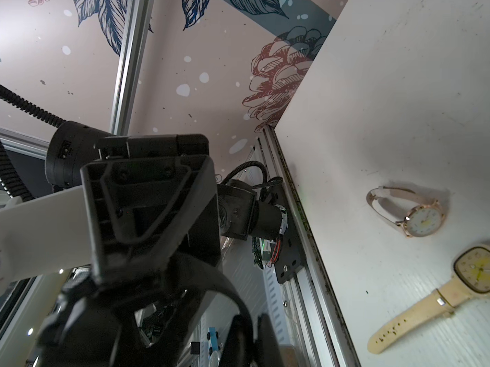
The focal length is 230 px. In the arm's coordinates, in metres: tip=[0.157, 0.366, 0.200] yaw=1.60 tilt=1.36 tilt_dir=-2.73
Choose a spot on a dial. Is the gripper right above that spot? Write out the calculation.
Dial: at (480, 269)
Spot straight below the gripper: (483, 357)
Offset right in the picture ≈ 0.028 m
Offset up in the picture ≈ 0.050 m
Picture right, in the arm's axes = (cos(yaw), sin(yaw)) = (cos(1.60), sin(1.60)) = (-0.029, 1.000)
Picture up, in the arm's axes = (-sin(yaw), cos(yaw)) = (-1.000, -0.029)
Move = offset right × picture right + offset up × picture up = 0.028 × (-0.029, 1.000) + 0.050 × (-1.000, -0.029) = (-0.051, 0.027) m
Target = tip + move = (0.157, 0.366) + (-0.051, 0.027) = (0.106, 0.393) m
Distance to move = √((-0.051)² + 0.027²) = 0.058 m
Lined up (within 0.02 m)? 0.058 ≥ 0.02, so no
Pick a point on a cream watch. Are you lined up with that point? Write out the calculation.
Cream watch: at (423, 219)
Spot straight below the gripper: (483, 357)
Offset right in the picture ≈ 0.013 m (measured in the arm's xy plane; from this camera angle, the point appears left of the landing spot)
Offset up in the picture ≈ 0.097 m
Picture right, in the arm's axes = (cos(yaw), sin(yaw)) = (cos(1.60), sin(1.60)) = (-0.029, 1.000)
Picture up, in the arm's axes = (-sin(yaw), cos(yaw)) = (-1.000, -0.029)
Move = offset right × picture right + offset up × picture up = 0.013 × (-0.029, 1.000) + 0.097 × (-1.000, -0.029) = (-0.097, 0.010) m
Target = tip + move = (0.157, 0.366) + (-0.097, 0.010) = (0.060, 0.376) m
Distance to move = √((-0.097)² + 0.010²) = 0.098 m
Lined up (within 0.02 m)? 0.098 ≥ 0.02, so no
